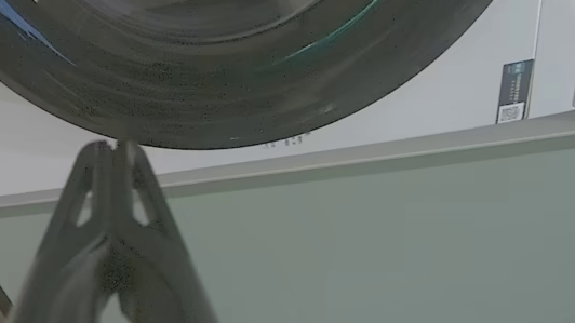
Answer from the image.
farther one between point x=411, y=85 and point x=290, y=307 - point x=290, y=307
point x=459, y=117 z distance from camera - 0.552 meters
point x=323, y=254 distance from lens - 0.667 meters
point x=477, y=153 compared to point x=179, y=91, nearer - point x=179, y=91
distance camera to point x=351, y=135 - 0.537 meters
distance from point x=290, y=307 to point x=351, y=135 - 0.295 meters
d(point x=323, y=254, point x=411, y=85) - 0.242 meters
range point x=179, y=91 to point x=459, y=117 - 0.260 meters
